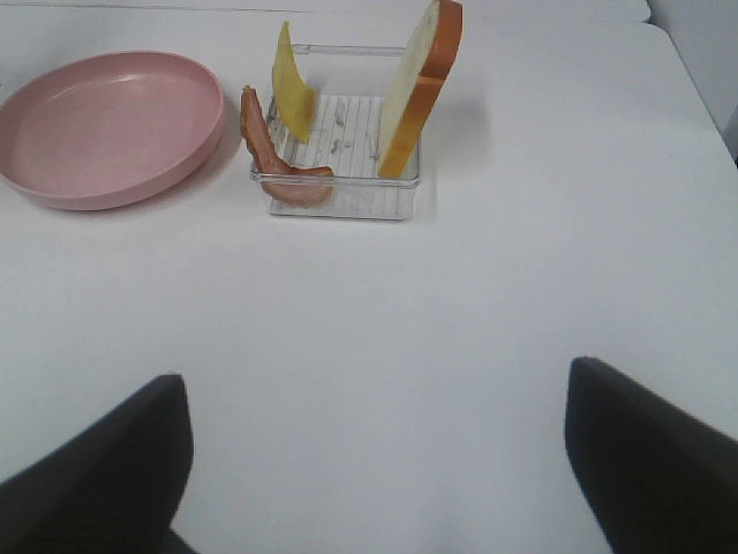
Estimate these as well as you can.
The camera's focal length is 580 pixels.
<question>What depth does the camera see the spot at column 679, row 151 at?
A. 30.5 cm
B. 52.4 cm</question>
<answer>B. 52.4 cm</answer>
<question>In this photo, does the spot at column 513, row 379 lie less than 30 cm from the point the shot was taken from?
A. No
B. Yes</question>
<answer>A. No</answer>
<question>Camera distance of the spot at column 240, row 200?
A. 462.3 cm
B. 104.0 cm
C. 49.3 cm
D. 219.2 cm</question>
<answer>C. 49.3 cm</answer>
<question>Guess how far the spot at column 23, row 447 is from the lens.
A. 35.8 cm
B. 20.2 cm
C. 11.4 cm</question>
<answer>A. 35.8 cm</answer>
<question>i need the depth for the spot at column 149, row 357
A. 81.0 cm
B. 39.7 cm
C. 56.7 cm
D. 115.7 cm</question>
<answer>B. 39.7 cm</answer>
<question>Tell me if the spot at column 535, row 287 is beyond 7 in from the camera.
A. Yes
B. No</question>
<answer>A. Yes</answer>
